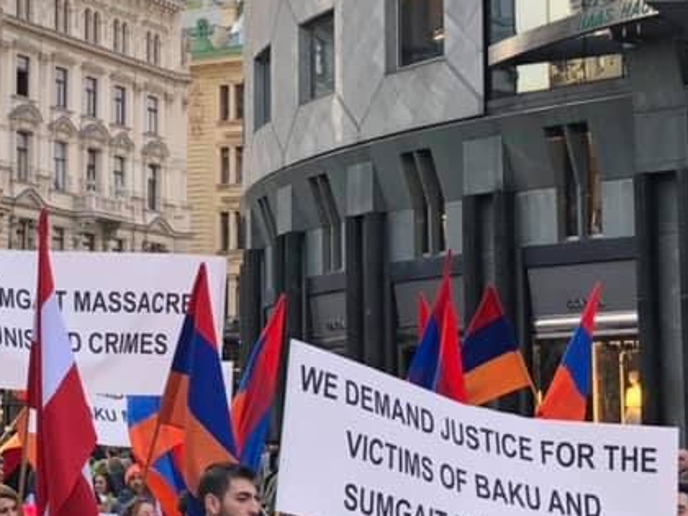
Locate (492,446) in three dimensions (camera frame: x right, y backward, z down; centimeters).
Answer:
(64, -824, 81)

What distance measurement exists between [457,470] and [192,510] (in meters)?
1.59

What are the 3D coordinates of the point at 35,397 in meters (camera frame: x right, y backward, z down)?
(-1.43, -8.67, 0.65)

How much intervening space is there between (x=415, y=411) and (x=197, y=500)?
105 centimetres

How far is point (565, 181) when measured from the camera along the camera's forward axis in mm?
36520

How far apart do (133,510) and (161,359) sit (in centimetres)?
123

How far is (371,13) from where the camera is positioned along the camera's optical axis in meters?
40.1

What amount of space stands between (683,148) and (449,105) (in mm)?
5687

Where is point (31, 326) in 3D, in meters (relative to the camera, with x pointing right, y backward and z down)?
(-1.80, -10.73, 0.40)

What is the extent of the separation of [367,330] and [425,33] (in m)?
6.54

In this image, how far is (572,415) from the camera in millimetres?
13551

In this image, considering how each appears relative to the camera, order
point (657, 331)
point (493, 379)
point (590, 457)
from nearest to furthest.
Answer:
point (590, 457) → point (493, 379) → point (657, 331)

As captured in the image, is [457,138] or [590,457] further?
[457,138]

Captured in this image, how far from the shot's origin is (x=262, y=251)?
4978cm

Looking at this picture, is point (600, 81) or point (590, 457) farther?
point (600, 81)

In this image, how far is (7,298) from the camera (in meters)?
10.6

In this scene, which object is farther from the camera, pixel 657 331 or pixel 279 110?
pixel 279 110

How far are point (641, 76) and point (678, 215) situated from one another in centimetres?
269

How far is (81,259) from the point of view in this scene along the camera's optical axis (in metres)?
10.9

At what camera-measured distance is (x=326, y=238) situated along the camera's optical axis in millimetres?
44129

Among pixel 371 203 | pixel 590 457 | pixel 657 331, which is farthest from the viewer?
pixel 371 203

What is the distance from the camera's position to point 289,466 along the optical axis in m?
7.70

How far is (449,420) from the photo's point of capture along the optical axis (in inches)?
323
